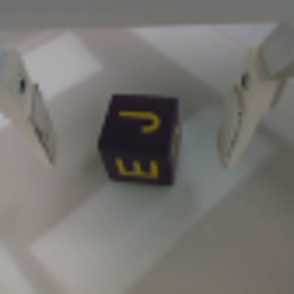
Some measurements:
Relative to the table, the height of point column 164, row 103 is 0.035m.
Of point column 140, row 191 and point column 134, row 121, point column 134, row 121 is higher.
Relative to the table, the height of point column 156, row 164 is 0.023m.
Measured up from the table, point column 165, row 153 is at 0.032m.
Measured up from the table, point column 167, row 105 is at 0.035m.
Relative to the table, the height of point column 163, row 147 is 0.033m.
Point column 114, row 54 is 0.000m above the table.
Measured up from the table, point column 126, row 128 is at 0.034m.
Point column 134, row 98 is 0.035m above the table.
